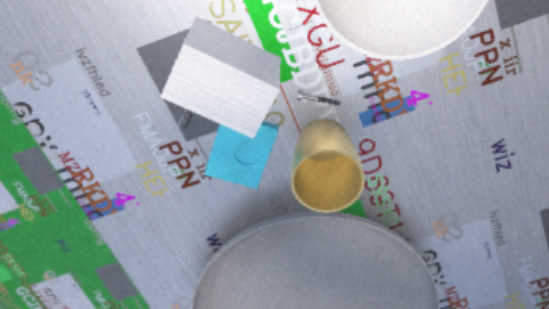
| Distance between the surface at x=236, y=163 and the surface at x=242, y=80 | 0.117 metres |
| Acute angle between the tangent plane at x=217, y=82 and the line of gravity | 90° |
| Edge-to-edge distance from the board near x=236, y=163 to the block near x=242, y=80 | 0.014 metres |
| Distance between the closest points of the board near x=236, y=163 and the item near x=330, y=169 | 0.018 metres |
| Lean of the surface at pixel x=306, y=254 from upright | 90° |
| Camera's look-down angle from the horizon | 61° |
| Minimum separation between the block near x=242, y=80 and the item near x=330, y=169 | 0.039 metres |
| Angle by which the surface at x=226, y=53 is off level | 90° |
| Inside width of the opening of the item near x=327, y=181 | 0.054 metres |
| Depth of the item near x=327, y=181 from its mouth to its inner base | 0.067 metres |
